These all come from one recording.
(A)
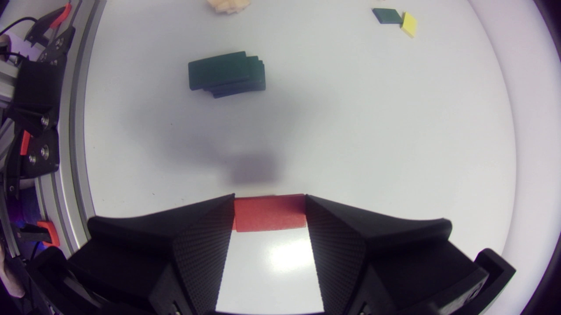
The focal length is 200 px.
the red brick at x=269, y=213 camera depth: 14.0 cm
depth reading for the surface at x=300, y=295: 15.2 cm
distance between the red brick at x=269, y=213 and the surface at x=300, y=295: 10.0 cm
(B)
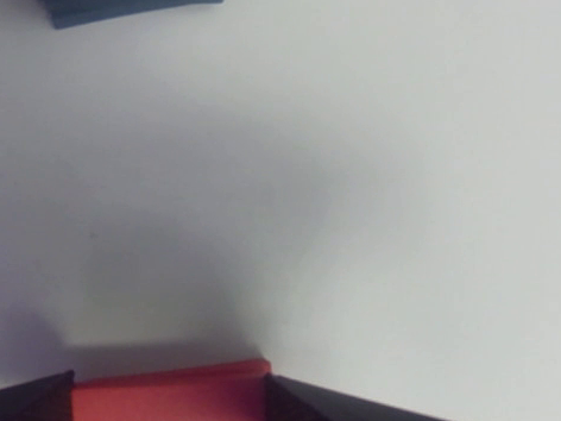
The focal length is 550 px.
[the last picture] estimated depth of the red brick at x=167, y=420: 13.2 cm
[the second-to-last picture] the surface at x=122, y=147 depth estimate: 14.4 cm
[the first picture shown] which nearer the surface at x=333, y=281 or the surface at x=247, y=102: the surface at x=333, y=281
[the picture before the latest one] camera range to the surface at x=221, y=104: 15.4 cm
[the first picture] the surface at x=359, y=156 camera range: 16.3 cm
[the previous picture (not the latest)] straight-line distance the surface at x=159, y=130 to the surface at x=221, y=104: 5.7 cm
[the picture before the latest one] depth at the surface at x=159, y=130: 14.8 cm
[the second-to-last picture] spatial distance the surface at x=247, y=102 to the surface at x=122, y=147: 12.1 cm
